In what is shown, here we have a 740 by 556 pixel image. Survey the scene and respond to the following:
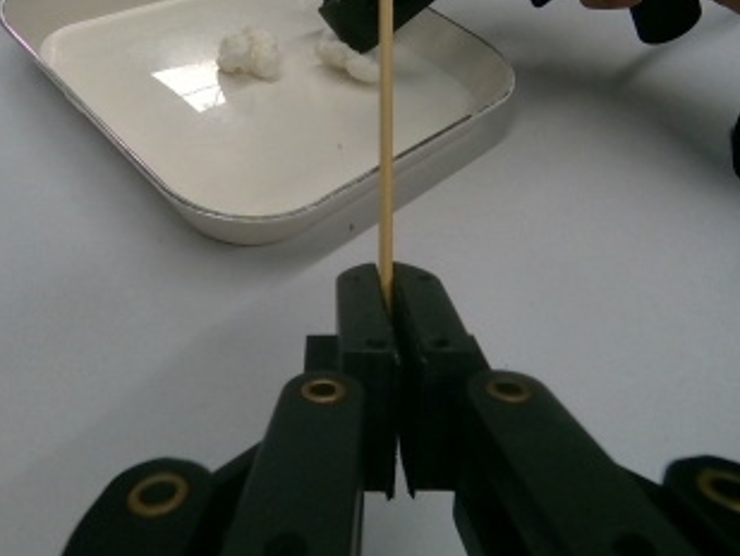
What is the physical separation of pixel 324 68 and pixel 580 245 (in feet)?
0.398

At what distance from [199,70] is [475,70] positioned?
4.41 inches

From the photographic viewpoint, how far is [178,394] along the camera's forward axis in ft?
0.401

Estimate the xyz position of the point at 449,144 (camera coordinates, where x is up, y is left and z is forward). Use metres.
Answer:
(0.051, -0.030, 0.202)

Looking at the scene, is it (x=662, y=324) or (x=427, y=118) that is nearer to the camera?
(x=662, y=324)

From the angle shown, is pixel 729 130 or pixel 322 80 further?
pixel 729 130

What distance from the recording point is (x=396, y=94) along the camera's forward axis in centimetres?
21.2

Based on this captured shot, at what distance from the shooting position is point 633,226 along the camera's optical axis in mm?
194

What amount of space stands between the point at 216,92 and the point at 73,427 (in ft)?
0.427

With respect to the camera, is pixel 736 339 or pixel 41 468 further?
pixel 736 339

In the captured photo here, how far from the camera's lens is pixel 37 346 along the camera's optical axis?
4.77 inches

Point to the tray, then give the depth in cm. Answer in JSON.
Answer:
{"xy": [240, 216], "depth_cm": 13.5}

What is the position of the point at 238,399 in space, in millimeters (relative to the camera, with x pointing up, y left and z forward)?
(-30, 32, 125)

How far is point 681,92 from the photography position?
0.863 ft

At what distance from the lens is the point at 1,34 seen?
0.189 metres

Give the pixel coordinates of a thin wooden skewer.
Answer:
(386, 135)

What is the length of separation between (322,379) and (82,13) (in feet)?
0.676

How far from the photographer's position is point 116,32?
0.201m

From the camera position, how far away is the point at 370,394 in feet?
0.246
